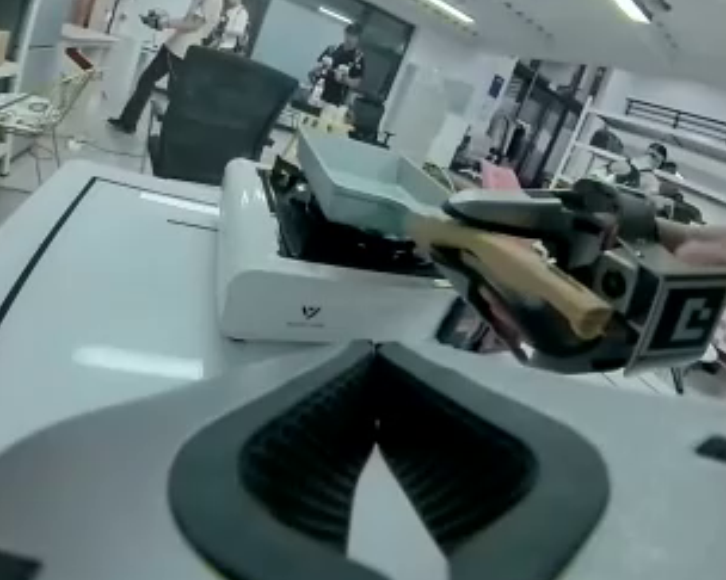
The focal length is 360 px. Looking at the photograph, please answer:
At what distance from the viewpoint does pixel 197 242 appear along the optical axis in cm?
37.2

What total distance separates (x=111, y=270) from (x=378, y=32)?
195.45 inches

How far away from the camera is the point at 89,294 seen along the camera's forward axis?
0.826ft

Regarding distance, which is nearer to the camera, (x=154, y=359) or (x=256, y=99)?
(x=154, y=359)

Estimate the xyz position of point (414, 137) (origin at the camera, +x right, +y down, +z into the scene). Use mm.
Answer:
(808, -2348, 5205)

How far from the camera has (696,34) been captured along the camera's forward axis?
2092mm

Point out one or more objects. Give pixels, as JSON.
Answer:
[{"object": "pan", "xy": [380, 184]}]

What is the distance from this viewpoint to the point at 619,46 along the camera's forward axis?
10.318 feet

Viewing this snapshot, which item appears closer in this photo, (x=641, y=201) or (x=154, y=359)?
(x=641, y=201)

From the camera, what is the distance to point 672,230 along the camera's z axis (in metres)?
0.20

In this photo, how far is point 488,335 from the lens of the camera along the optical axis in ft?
1.21

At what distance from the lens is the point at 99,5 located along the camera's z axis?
8.192 feet

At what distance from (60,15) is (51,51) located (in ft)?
0.77

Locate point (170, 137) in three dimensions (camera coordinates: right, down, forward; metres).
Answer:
(-0.802, -0.583, 1.283)

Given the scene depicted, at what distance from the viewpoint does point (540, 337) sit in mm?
204

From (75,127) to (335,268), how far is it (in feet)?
10.47

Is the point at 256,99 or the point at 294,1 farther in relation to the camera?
the point at 294,1

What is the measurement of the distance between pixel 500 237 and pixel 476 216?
2.1 centimetres
